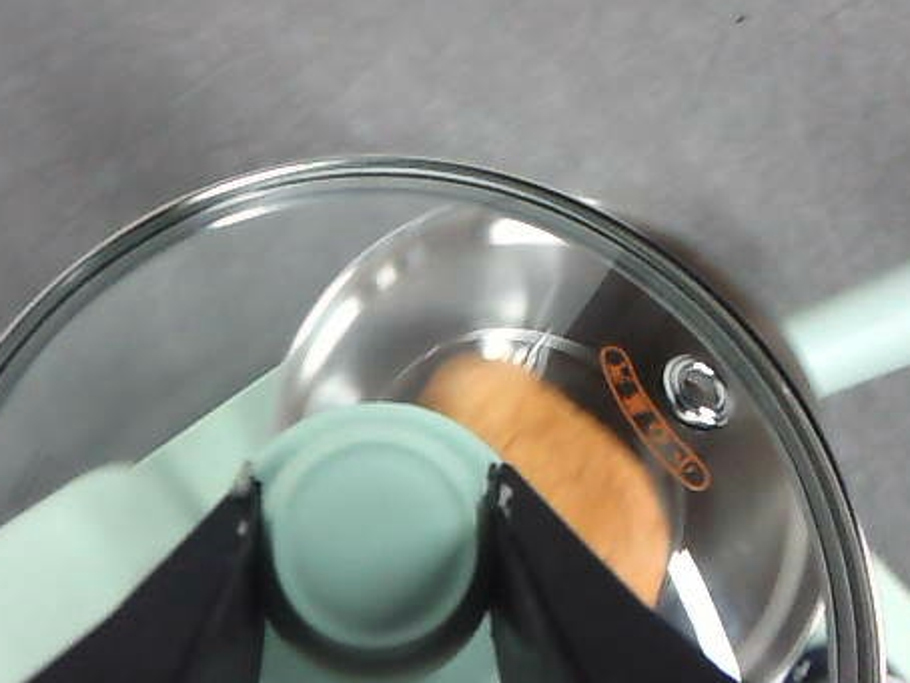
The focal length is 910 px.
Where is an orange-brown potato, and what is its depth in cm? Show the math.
Pixel: (572, 465)
Edge pixels: (452, 358), (668, 552)
Size in pixels = √((668 - 452)² + (552 - 358)²) = 290 px
True size ≈ 5.3 cm
Depth = focal length · true size / size in pixels = 910 · 5.3 / 290 = 16.6 cm
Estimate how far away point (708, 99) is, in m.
0.475
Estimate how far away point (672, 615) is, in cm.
16.1
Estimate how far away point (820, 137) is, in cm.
46.7
